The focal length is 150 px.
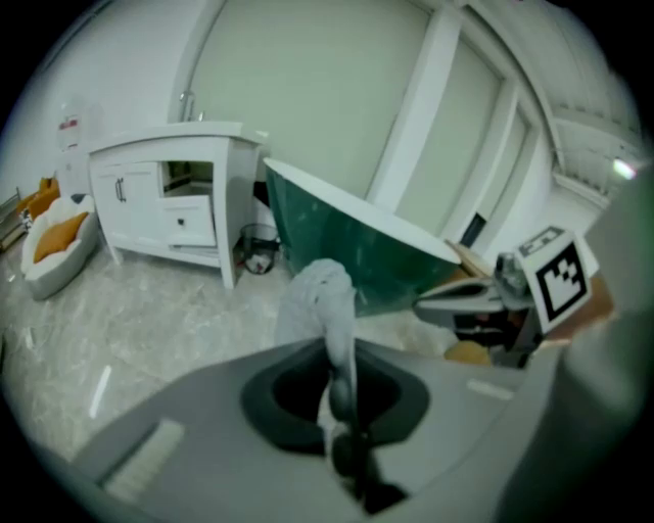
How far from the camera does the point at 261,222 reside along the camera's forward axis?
1034mm

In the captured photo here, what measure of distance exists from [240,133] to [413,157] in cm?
108.0

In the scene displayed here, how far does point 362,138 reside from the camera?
913mm

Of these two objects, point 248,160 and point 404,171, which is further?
point 404,171

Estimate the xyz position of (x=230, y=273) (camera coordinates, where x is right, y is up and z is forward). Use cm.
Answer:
(-51.4, -5.8, 72.5)

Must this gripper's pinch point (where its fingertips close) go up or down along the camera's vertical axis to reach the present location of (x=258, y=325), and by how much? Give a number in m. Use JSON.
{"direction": "down", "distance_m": 0.253}

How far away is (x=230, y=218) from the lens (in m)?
0.614

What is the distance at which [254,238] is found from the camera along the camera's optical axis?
42.68 inches

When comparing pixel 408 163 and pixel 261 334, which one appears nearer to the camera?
pixel 261 334

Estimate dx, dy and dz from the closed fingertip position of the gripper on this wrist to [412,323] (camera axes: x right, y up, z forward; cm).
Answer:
(58.6, -38.4, 87.1)

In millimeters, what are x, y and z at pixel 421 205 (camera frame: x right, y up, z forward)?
(798, 487, 1172)

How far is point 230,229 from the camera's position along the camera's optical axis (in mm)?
642

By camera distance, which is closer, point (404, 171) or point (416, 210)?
point (404, 171)

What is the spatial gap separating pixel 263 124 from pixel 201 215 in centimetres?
77.4

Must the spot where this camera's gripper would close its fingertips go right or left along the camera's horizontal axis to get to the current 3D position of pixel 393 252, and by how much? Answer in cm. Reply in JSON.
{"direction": "right", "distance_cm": 20.9}

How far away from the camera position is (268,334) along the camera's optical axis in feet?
2.162

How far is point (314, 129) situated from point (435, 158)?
950 mm

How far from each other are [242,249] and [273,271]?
1.084 ft

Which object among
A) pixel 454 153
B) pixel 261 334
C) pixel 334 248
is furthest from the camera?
pixel 454 153

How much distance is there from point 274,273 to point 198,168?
0.942 m

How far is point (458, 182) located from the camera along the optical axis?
1060 mm

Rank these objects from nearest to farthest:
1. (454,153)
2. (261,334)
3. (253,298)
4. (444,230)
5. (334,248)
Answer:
1. (334,248)
2. (261,334)
3. (253,298)
4. (454,153)
5. (444,230)

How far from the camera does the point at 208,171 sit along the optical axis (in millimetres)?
825

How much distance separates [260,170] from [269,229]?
421 millimetres

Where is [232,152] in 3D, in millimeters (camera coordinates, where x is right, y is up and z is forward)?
(-365, 415, 455)

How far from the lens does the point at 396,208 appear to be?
1.164 m

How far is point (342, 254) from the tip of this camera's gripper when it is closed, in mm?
379
